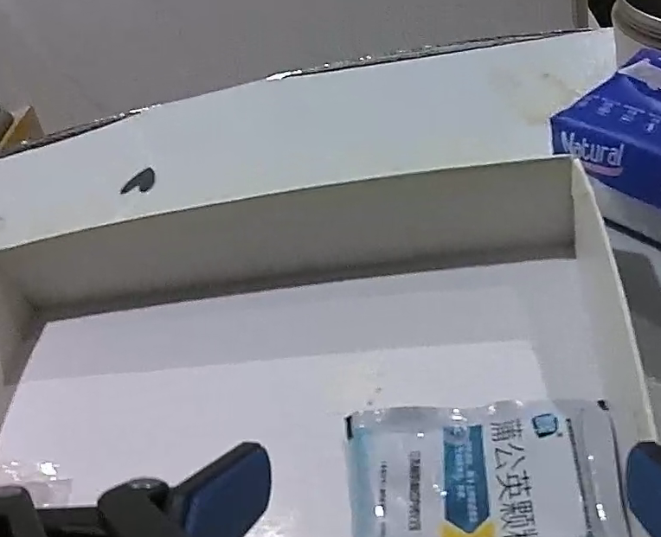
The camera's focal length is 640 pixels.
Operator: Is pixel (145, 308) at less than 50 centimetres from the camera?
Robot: yes
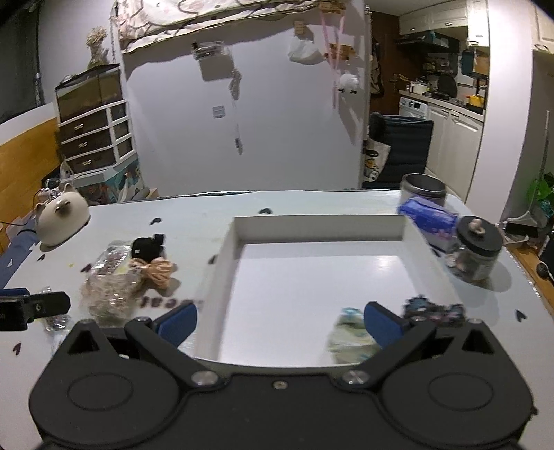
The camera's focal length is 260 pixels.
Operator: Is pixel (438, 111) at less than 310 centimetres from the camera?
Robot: yes
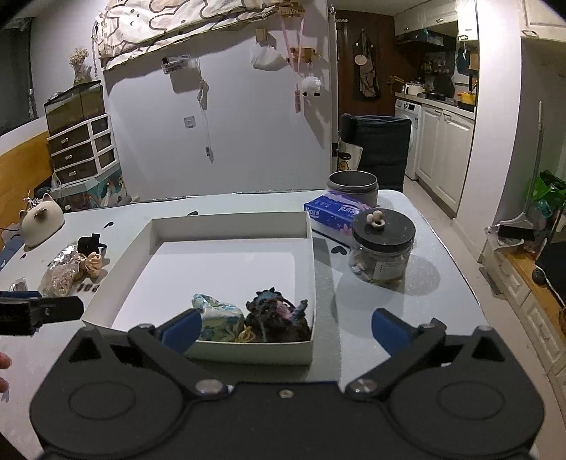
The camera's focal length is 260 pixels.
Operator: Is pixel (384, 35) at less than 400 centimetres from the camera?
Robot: yes
